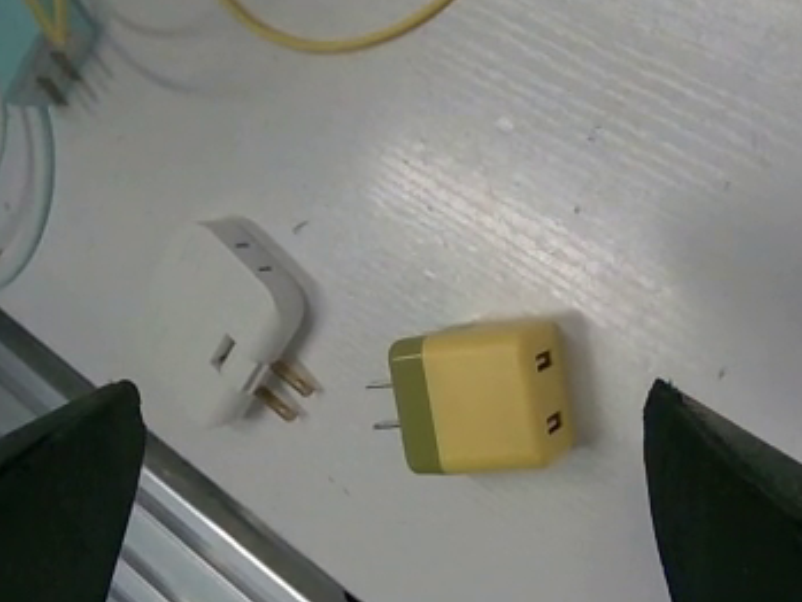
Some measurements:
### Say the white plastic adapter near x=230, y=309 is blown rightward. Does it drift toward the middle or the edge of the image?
the middle

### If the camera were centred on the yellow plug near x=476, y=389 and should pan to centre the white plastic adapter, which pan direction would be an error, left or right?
right

